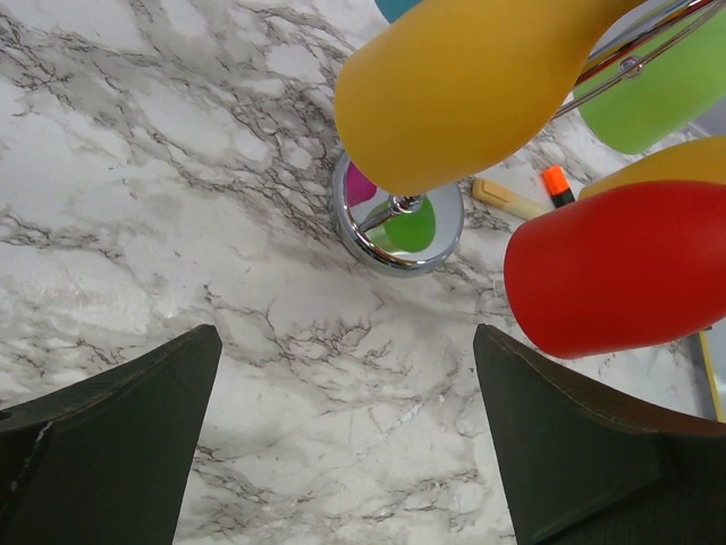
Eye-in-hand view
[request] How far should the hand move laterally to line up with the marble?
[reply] 15.2 cm left
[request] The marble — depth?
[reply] 35.9 cm
